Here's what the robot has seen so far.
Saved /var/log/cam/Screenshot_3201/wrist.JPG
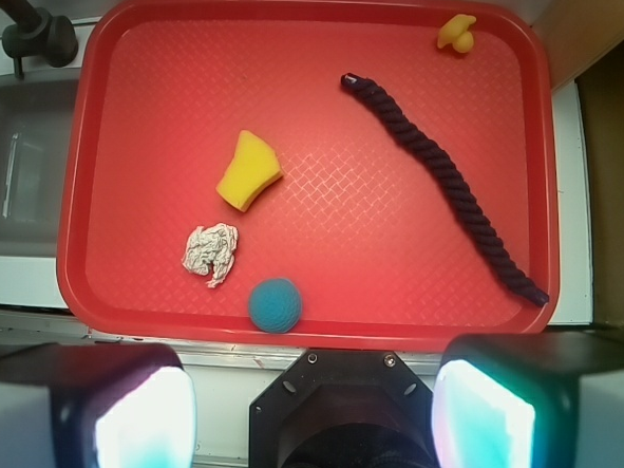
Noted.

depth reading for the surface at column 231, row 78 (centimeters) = 31
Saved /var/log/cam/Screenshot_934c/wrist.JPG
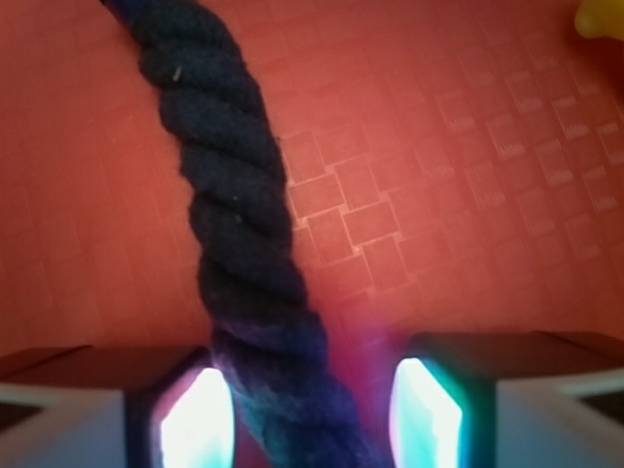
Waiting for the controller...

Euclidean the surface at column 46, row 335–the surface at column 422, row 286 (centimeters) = 7
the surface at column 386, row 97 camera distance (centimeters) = 7
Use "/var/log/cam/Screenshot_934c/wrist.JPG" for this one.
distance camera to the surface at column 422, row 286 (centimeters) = 7
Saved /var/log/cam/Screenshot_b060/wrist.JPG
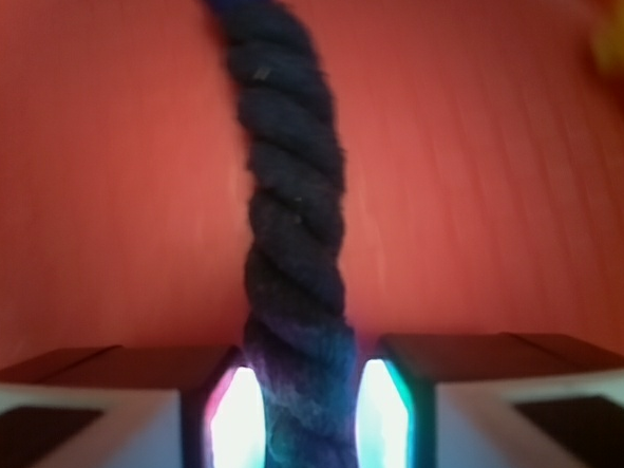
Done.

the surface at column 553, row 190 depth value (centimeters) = 9
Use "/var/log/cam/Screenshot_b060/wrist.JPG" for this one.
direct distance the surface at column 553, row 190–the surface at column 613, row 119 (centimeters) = 3
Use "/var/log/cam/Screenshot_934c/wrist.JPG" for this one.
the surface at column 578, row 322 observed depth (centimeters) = 7
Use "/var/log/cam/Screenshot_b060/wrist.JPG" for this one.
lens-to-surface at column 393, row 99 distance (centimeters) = 8
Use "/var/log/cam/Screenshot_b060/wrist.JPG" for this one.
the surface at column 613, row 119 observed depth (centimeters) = 9
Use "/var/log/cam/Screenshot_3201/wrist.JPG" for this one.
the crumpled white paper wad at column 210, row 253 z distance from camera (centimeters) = 28
